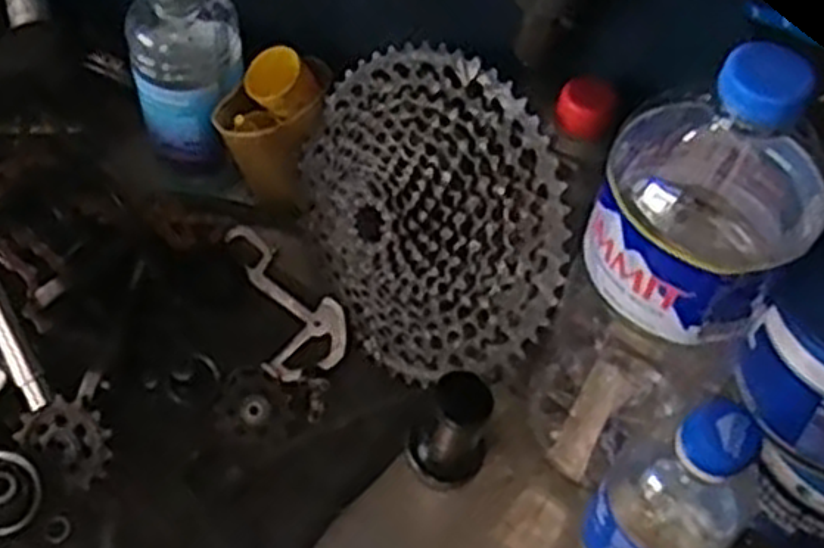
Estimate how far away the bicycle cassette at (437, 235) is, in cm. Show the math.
Edges: (428, 43), (428, 386)
True span ≈ 19.6 cm
Span in the image = 386 - 43 = 343 px
Focal length ≈ 1020 px
Depth = focal length × true span / span in the image = 1020 × 19.6 / 343 = 58.3 cm
